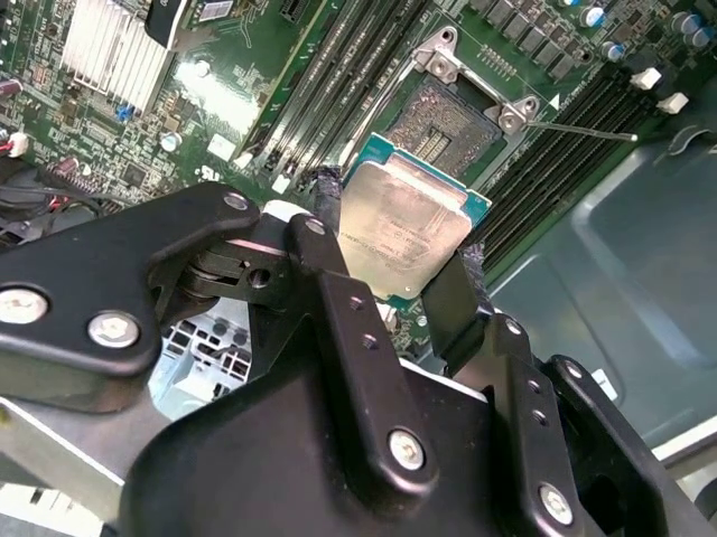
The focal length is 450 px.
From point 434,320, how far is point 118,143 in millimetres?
210

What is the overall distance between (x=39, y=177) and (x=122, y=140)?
59mm

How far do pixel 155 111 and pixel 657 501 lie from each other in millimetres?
261

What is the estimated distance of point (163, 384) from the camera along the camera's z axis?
10.93 inches

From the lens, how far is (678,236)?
0.193 m

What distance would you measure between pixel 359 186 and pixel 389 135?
113 millimetres

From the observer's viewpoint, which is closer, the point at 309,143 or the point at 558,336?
the point at 558,336

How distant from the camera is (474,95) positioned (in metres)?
0.226

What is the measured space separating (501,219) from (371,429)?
225 millimetres

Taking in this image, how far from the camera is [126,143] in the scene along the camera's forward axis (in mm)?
250

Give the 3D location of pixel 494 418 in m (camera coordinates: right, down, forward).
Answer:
(0.027, 0.030, 0.087)

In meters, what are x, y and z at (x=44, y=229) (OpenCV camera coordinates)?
(-0.191, -0.022, 0.269)

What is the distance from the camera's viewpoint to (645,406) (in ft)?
0.540

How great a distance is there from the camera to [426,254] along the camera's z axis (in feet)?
0.488

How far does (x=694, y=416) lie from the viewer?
0.142m

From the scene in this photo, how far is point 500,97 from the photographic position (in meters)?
0.224

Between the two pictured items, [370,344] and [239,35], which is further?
[239,35]

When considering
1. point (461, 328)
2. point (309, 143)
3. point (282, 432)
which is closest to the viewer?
point (282, 432)

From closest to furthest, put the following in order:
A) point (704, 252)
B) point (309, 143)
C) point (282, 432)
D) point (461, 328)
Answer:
point (282, 432) → point (461, 328) → point (704, 252) → point (309, 143)

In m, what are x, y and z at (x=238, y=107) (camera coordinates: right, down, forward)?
(-0.063, -0.085, 0.237)

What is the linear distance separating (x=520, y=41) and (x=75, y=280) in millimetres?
218

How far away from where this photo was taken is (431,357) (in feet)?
1.016

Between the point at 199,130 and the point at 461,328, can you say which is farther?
the point at 199,130
